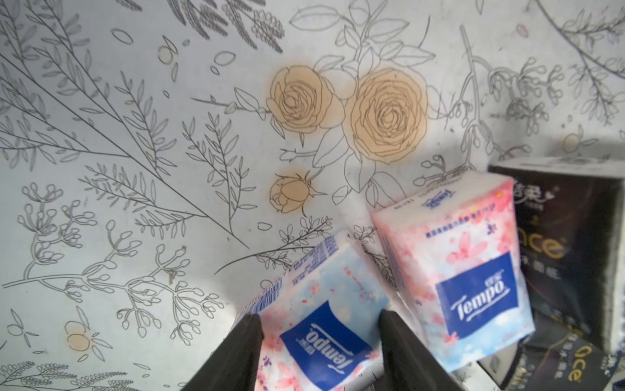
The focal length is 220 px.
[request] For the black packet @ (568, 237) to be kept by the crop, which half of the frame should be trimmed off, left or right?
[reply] left
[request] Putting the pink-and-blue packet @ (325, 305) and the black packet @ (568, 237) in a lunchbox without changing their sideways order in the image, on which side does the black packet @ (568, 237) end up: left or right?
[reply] right
